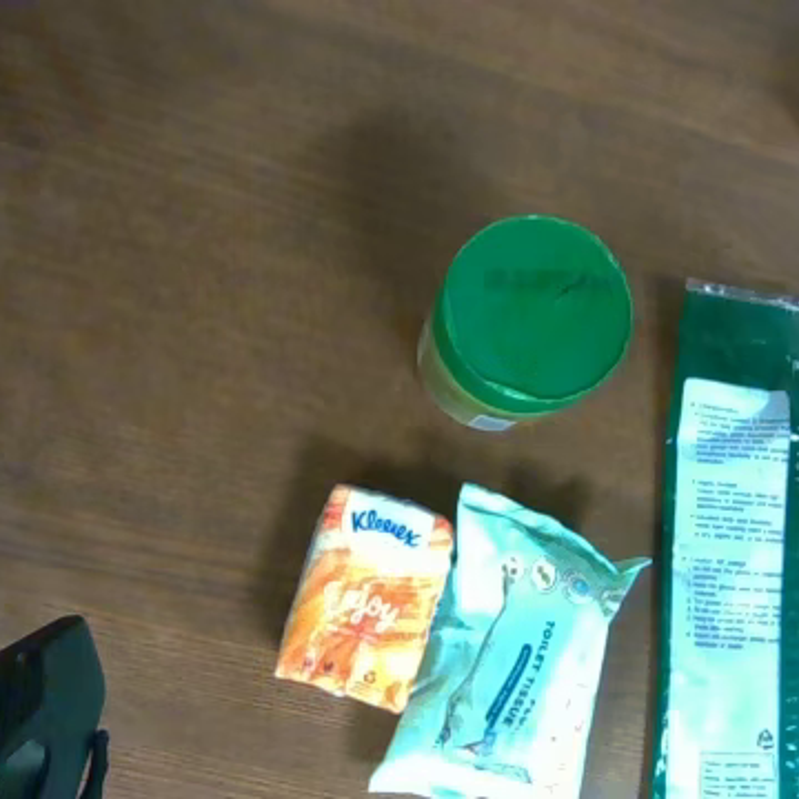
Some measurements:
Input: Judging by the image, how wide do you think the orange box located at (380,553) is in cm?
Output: 5.1
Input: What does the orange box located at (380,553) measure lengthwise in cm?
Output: 7.4
